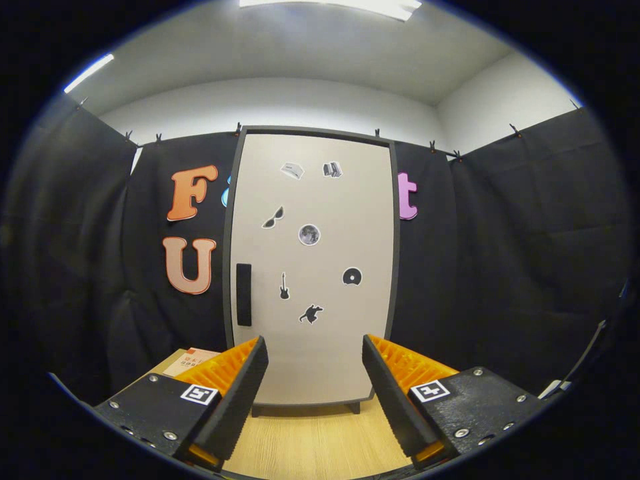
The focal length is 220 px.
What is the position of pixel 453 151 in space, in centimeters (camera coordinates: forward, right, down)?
(117.4, 91.5, -70.6)

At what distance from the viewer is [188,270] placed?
93.9 centimetres

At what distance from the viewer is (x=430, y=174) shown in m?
1.22

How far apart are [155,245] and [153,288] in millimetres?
269

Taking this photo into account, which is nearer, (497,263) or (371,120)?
(497,263)

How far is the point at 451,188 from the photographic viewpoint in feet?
3.83

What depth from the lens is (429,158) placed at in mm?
1227

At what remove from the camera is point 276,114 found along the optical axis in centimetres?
117.1

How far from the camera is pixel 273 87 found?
3.912 feet

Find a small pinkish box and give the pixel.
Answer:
(195, 361)

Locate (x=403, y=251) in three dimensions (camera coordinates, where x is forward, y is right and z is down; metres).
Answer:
(1.151, 0.465, 0.071)

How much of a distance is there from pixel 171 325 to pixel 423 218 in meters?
1.60

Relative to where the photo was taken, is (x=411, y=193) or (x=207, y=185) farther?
(x=411, y=193)

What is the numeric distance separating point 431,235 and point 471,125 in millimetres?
979

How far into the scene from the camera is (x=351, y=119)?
4.161ft

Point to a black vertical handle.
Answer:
[243,294]

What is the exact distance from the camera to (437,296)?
1138 mm

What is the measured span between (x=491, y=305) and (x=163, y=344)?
1831 millimetres

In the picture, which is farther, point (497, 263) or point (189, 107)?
point (189, 107)

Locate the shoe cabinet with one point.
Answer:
(312,267)
